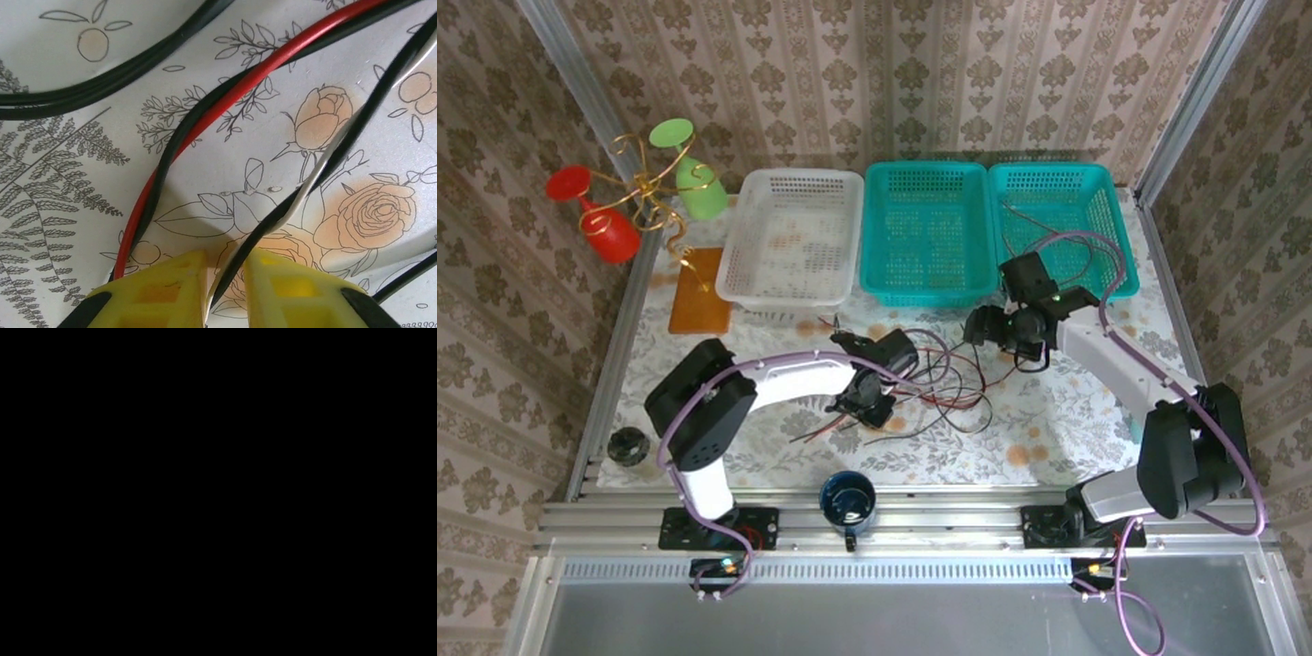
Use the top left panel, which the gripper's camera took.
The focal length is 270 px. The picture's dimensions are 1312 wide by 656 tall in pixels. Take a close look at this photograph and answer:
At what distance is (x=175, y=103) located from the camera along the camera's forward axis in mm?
74

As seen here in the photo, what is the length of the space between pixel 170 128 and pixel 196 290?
0.144 feet

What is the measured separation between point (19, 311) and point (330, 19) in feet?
0.476

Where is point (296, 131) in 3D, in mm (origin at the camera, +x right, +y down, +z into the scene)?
(22, -10, 77)

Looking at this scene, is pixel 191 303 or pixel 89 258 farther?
pixel 89 258

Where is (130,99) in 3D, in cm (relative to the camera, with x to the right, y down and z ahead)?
(-2.5, -1.8, 7.4)

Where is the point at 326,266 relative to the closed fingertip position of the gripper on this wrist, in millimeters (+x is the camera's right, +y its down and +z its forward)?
(36, 2, 2)

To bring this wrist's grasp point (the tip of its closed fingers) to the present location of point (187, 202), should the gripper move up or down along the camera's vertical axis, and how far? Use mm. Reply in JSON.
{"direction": "up", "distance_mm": 22}

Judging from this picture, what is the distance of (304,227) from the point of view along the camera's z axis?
8.9cm

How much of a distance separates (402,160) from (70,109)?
0.099 meters

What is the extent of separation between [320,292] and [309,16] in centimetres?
6.8

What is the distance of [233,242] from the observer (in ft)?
0.300

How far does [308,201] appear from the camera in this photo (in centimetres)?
8.6

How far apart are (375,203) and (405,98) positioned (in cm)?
3.3

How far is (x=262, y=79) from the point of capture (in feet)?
0.235

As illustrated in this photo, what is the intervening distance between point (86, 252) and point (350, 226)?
0.299 ft

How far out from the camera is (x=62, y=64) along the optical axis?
0.070 metres

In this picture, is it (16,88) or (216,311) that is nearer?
(16,88)

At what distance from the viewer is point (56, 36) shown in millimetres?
68

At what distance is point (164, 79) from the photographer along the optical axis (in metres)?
0.072

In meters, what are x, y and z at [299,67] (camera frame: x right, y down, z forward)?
(0.021, -0.026, 0.071)

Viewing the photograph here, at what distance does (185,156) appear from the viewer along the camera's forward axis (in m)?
0.080

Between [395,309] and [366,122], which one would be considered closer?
[366,122]

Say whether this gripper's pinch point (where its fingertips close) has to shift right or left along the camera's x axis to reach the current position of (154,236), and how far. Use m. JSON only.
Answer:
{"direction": "left", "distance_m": 0.024}

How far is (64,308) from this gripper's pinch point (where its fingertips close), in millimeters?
67
